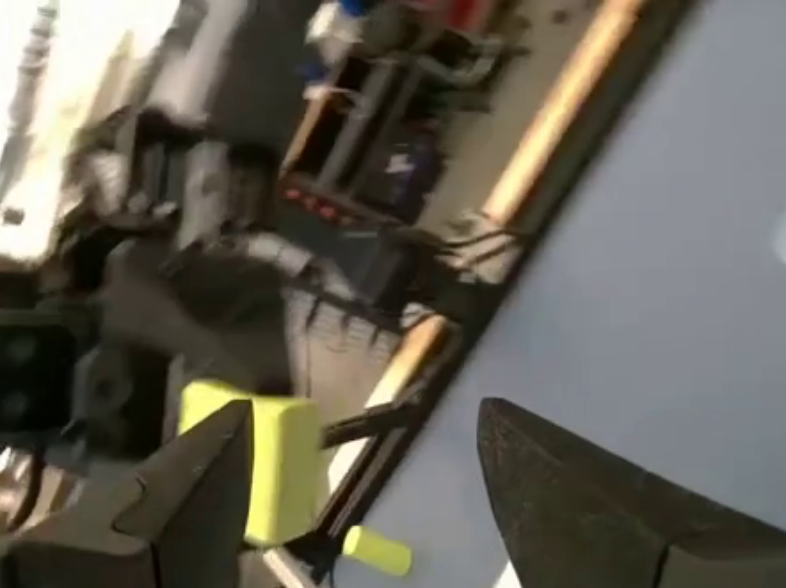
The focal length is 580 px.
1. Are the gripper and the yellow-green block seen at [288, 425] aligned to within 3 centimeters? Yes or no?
Yes.
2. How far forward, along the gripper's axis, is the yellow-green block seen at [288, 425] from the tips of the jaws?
11 millimeters.
